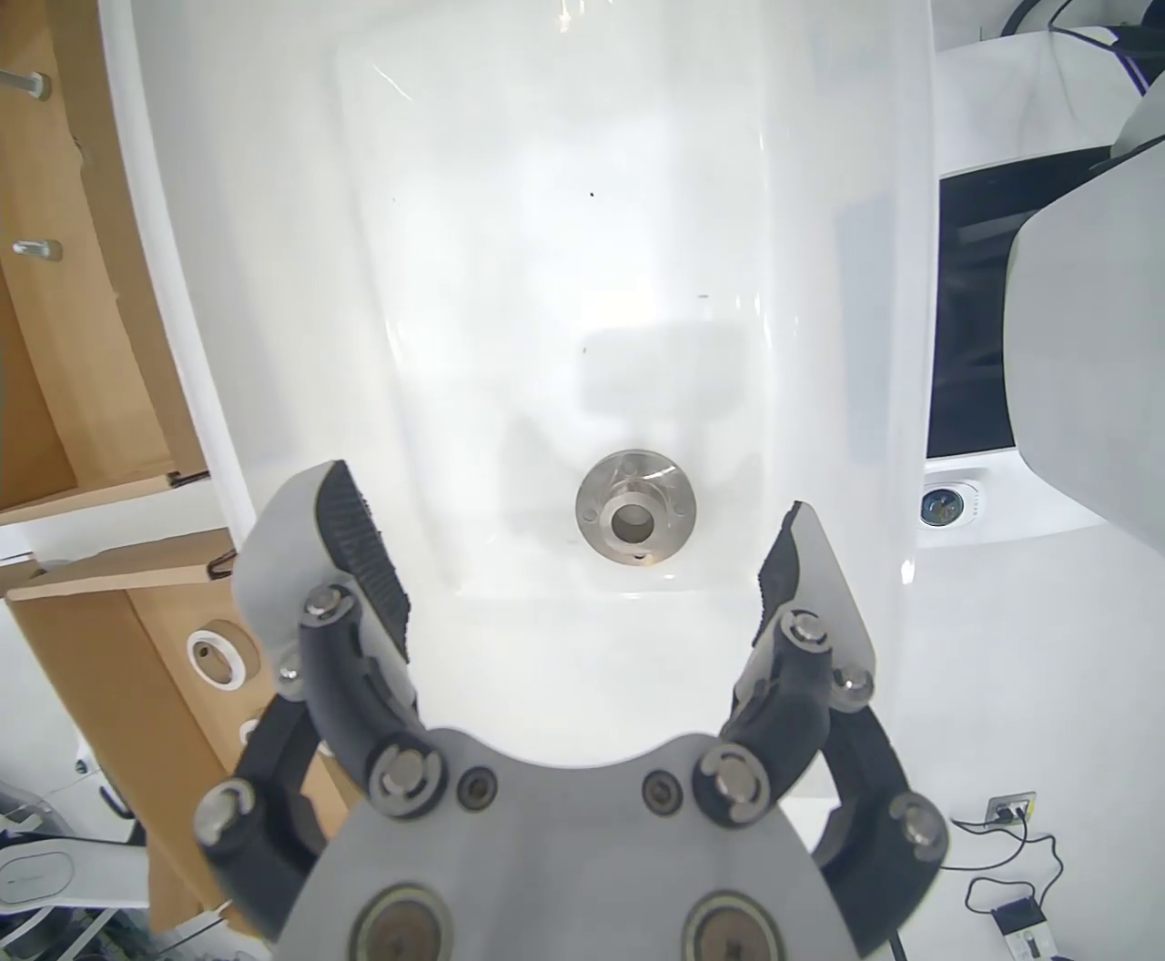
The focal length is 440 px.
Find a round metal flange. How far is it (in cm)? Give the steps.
Pixel: (637, 501)
Endpoints: (575, 507), (695, 507)
Size in pixels = 695 - 575 = 120 px
Real size ≈ 5.6 cm
Depth = focal length × real size / size in pixels = 440 × 5.6 / 120 = 20.5 cm
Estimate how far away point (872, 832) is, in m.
0.059
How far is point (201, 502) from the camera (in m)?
0.265
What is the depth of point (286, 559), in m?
0.089
